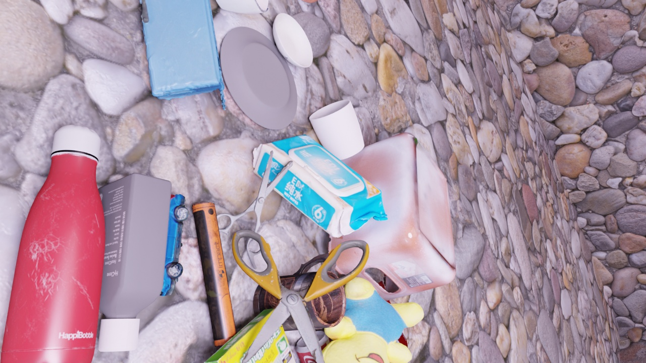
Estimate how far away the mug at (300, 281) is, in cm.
66.0
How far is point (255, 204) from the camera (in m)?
0.649
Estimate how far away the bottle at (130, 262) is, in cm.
48.4
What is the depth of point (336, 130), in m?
0.824
